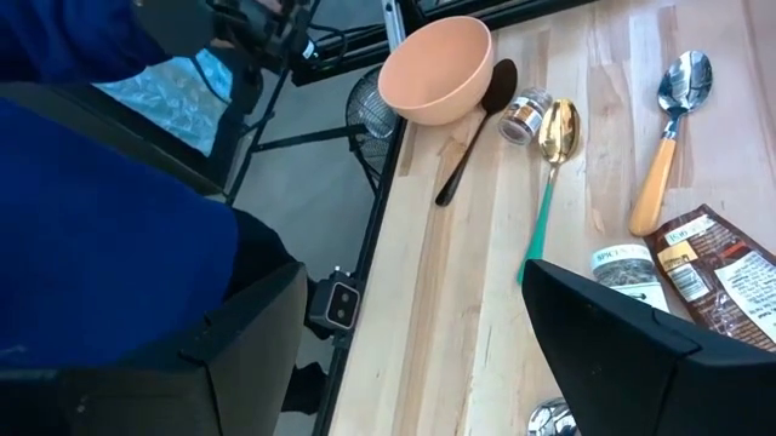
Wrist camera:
If this photo were rotated 180 degrees, which side of the handle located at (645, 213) would the spice jar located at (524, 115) be on: left or right?
right
Want the handle closer to the image centre? Push it from which side, left or right?
right
Would a left-to-right scan of this photo reach the brown food packet located at (715, 265) before the spice jar?
no
Suppose someone insists the brown food packet located at (715, 265) is not farther from the camera than the spice jar. Are they wrong or right?
right
For an observer way out past the spice jar and the brown food packet located at (715, 265), facing the camera, which would be the background object, the brown food packet located at (715, 265) or the spice jar?
the brown food packet
If fog creeps into the image from the top edge, which of the brown food packet located at (715, 265) or the spice jar is swallowed first?
the spice jar
